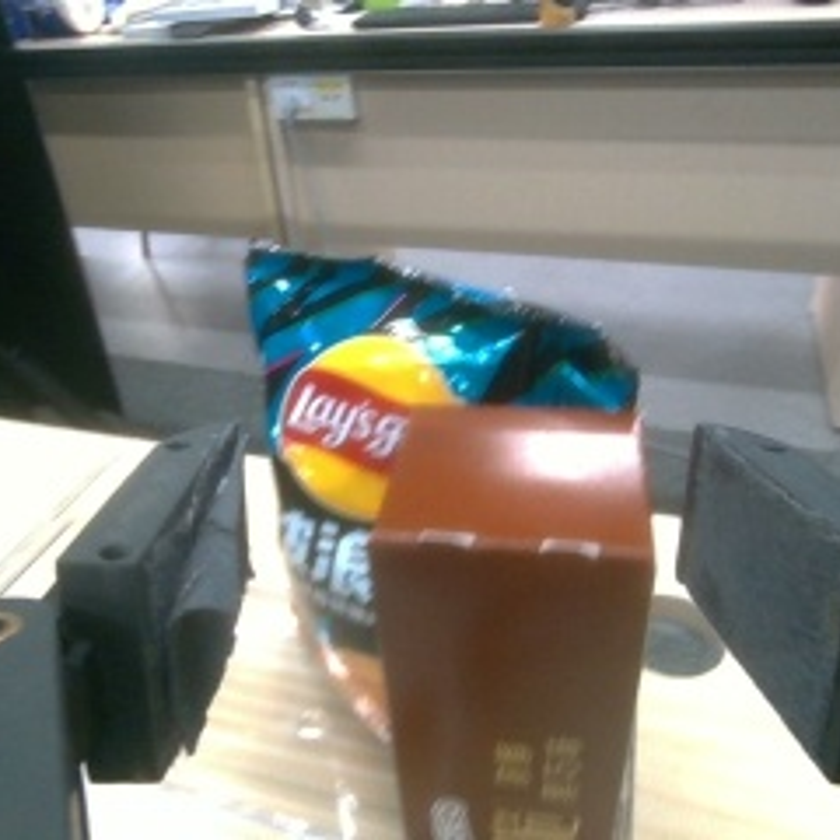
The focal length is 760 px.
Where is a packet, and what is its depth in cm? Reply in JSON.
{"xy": [383, 341], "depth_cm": 22.9}
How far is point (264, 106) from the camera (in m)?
1.478
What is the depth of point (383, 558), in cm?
14.3
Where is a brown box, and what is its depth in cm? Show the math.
Pixel: (512, 540)
Edges: (379, 623), (645, 623)
Span in the image = 645 - 379 = 266 px
Real span ~ 5.1 cm
Distance from the camera = focal length * real span / span in the image = 760 * 5.1 / 266 = 14.6 cm
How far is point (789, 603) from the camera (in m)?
0.081
